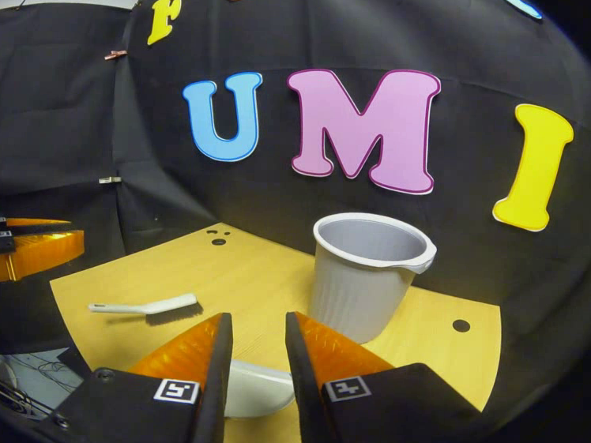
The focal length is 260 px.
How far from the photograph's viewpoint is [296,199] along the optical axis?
709 millimetres

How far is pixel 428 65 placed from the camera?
1.164 feet

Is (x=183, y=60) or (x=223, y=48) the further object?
(x=183, y=60)

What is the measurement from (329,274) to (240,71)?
0.61 m

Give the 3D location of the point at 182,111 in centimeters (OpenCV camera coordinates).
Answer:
(-38.5, -44.0, 74.5)

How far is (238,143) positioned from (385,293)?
0.60 metres

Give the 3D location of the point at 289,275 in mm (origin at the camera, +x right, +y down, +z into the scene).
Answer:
(-14, 178, 725)

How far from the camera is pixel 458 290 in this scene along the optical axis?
1.875ft

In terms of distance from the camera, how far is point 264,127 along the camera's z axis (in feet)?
2.07

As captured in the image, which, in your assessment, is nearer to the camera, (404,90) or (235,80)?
(404,90)

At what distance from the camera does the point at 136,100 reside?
840mm

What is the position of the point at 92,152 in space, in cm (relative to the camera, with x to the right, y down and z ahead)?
(-85.9, -33.4, 78.7)

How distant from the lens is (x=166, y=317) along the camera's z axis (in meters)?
0.49

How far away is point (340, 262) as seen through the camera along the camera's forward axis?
0.39 m

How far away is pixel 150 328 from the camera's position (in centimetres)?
44.4

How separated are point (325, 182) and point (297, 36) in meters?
0.42

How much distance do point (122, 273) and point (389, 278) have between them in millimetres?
718

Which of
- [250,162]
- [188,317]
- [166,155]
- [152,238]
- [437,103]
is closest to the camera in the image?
[437,103]

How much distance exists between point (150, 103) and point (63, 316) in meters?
0.96

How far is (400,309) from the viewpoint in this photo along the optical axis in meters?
0.56

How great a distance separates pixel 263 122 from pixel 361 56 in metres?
0.33

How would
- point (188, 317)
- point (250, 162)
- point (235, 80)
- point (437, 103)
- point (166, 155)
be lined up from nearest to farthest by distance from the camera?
1. point (437, 103)
2. point (188, 317)
3. point (235, 80)
4. point (250, 162)
5. point (166, 155)
